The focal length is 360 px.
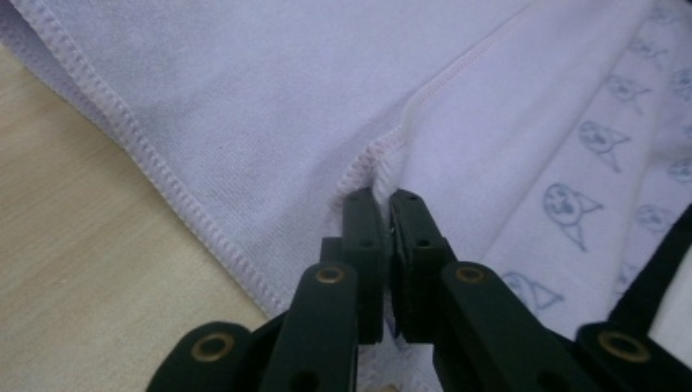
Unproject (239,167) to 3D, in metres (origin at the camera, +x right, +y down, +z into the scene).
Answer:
(-0.032, -0.009, 0.106)

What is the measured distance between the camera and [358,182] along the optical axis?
0.11m

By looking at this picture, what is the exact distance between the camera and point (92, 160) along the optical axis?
11.5 centimetres

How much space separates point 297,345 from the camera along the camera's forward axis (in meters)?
0.05

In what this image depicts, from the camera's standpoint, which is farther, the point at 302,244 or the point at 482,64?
the point at 482,64

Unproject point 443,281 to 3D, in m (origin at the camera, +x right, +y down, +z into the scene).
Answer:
(0.019, 0.016, 0.068)

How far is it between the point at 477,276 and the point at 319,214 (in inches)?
2.11

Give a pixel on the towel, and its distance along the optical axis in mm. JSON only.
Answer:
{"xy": [270, 113], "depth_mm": 124}

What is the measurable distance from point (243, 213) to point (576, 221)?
14.1 cm

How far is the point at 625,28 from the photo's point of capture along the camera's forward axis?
23.5 centimetres

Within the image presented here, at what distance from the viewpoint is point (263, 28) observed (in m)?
0.15

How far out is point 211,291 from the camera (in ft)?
0.31

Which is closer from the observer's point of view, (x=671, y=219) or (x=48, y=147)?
(x=48, y=147)

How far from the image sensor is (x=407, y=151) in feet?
0.43

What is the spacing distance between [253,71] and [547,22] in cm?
18.7

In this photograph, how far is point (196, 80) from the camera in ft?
0.39

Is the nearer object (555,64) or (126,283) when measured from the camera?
(126,283)

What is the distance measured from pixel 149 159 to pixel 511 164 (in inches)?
5.63
